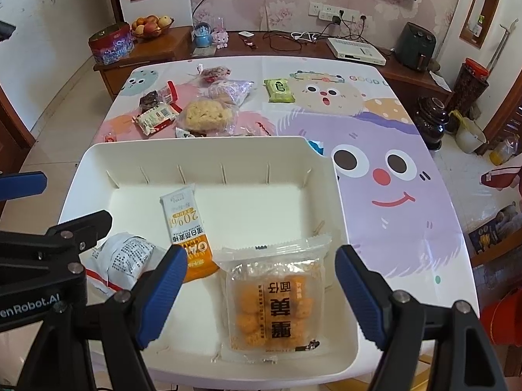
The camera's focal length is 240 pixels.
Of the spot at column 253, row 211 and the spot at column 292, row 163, the spot at column 292, row 163 is higher.
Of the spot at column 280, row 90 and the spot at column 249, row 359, the spot at column 249, row 359 is higher.
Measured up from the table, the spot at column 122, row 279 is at 2.4 inches.
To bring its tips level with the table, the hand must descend 6.0 inches.
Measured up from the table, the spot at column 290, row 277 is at 3.0 inches.
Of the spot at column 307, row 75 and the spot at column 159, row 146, the spot at column 159, row 146 is higher.
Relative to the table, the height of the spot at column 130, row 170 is 1.4 inches.
